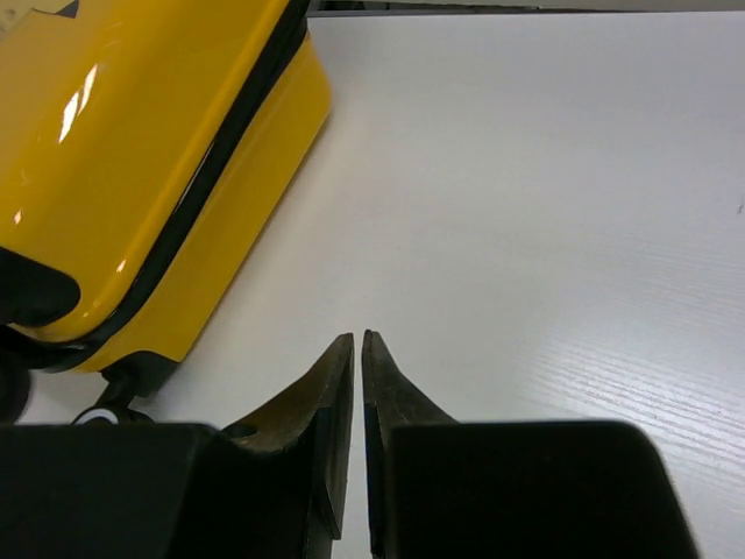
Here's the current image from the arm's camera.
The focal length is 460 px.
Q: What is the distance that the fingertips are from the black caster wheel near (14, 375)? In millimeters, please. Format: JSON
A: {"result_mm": 297}
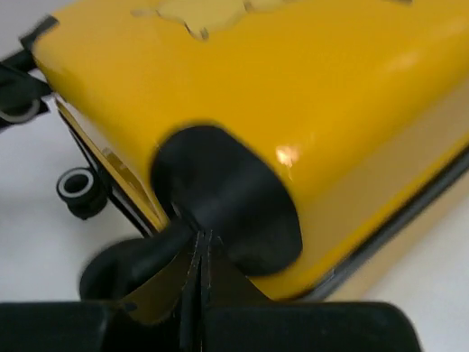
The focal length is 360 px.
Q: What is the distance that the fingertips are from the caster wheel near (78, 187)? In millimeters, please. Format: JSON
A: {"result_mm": 386}
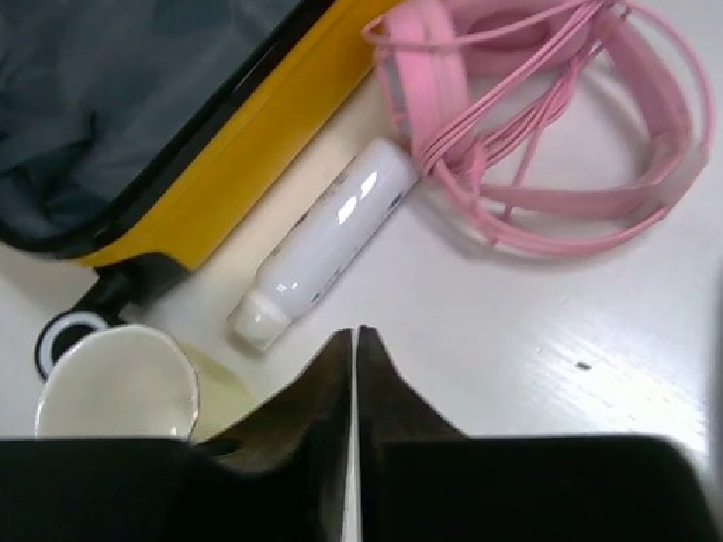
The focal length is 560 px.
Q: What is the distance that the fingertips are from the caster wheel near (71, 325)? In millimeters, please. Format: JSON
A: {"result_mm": 272}
